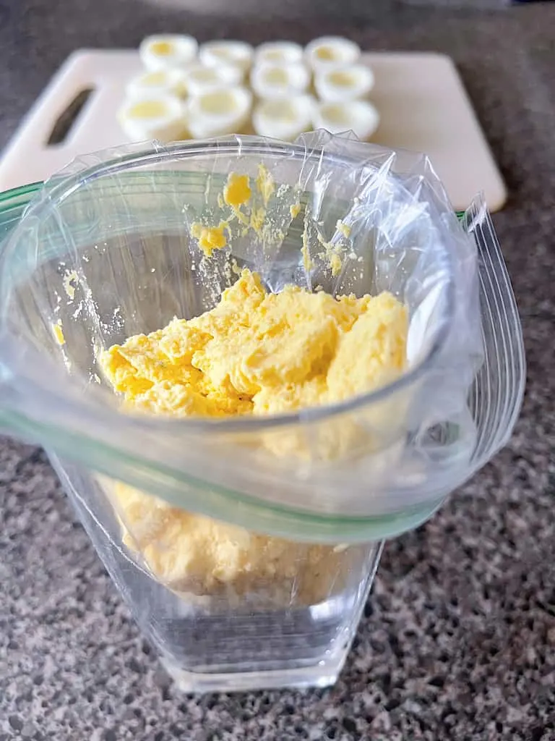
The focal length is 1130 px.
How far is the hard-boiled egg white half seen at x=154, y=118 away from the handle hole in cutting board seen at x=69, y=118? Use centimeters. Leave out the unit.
8.1
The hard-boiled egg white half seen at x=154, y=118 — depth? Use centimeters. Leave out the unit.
76.6
